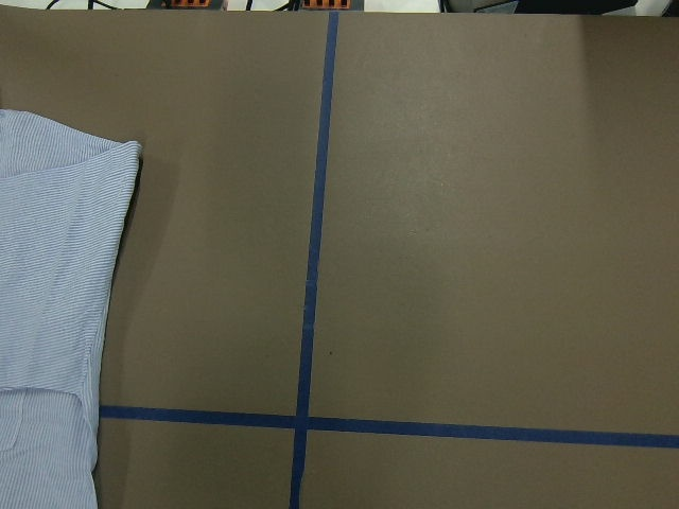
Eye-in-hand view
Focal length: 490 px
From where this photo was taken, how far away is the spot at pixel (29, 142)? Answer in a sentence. The range from the camera to the spot at pixel (29, 142) is 18.7 inches.
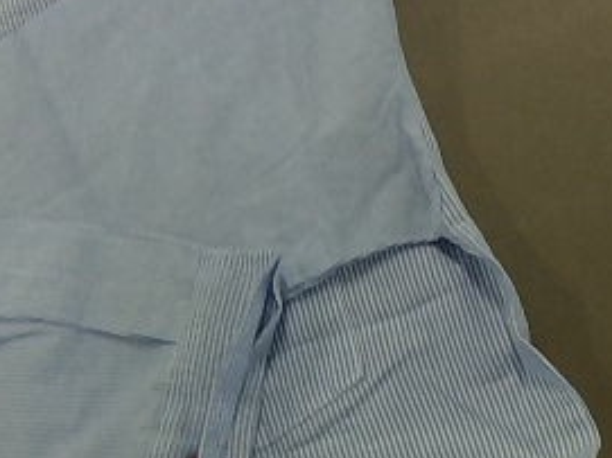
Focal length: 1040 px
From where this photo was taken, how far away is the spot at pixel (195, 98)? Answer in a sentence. The range from the camera to the spot at pixel (195, 98) is 20.1 inches.
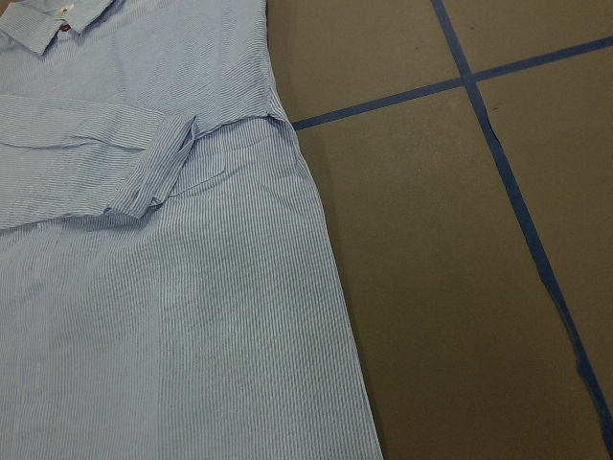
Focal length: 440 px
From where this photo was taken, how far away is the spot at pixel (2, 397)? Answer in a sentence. The range from the camera to the spot at pixel (2, 397) is 14.6 inches.
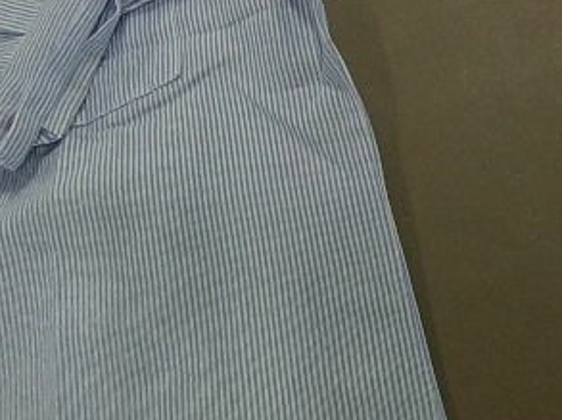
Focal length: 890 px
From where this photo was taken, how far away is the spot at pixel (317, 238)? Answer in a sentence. The range from the camera to the spot at pixel (317, 238) is 14.7 inches.
